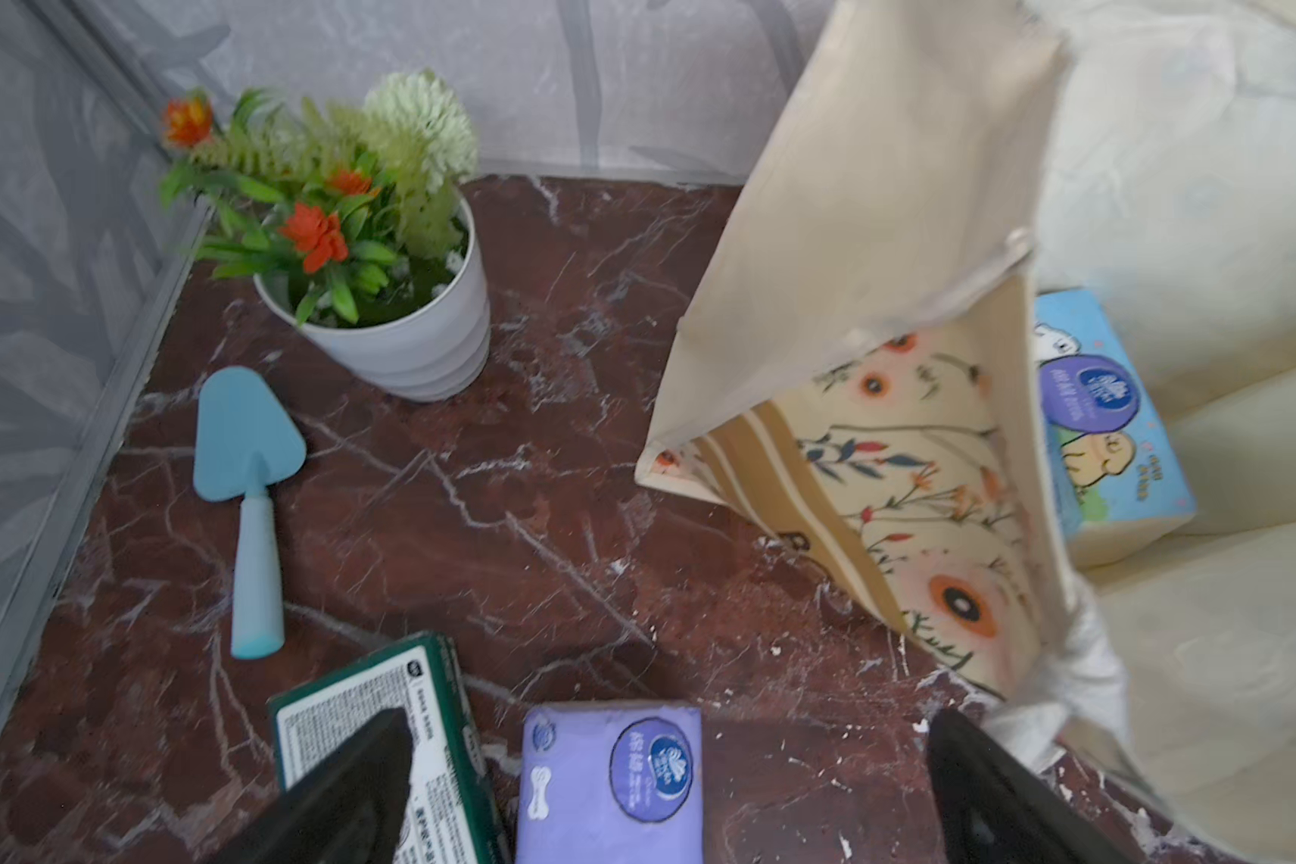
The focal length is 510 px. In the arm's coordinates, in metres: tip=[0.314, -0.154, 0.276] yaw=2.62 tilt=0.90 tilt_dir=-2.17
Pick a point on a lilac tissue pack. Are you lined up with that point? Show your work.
Lilac tissue pack: at (609, 843)
Where the gripper would land, going straight down: (636, 715)
Gap right in the image ≈ -0.013 m
Gap up in the image ≈ -0.054 m
Image right, in the arm's axes = (cos(yaw), sin(yaw)) = (cos(2.62), sin(2.62)) = (-0.867, 0.498)
Image up, in the arm's axes = (-sin(yaw), cos(yaw)) = (-0.498, -0.867)
Move = gap right × image right + gap up × image up = -0.013 × (-0.867, 0.498) + (-0.054) × (-0.498, -0.867) = (0.038, 0.040) m
Target = tip + move = (0.314, -0.154) + (0.038, 0.040) = (0.352, -0.114) m
Length of the move = √(0.038² + 0.040²) = 0.055 m
Lined up (within 0.02 m)? 0.055 ≥ 0.02, so no
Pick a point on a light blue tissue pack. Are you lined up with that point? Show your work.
Light blue tissue pack: at (1123, 497)
Where the gripper would land, going straight down: (636, 715)
Gap right in the image ≈ 0.235 m
Gap up in the image ≈ 0.092 m
Image right, in the arm's axes = (cos(yaw), sin(yaw)) = (cos(2.62), sin(2.62)) = (-0.867, 0.498)
Image up, in the arm's axes = (-sin(yaw), cos(yaw)) = (-0.498, -0.867)
Move = gap right × image right + gap up × image up = 0.235 × (-0.867, 0.498) + 0.092 × (-0.498, -0.867) = (-0.250, 0.037) m
Target = tip + move = (0.314, -0.154) + (-0.250, 0.037) = (0.064, -0.117) m
Length of the move = √((-0.250)² + 0.037²) = 0.253 m
Lined up (within 0.02 m)? 0.253 ≥ 0.02, so no
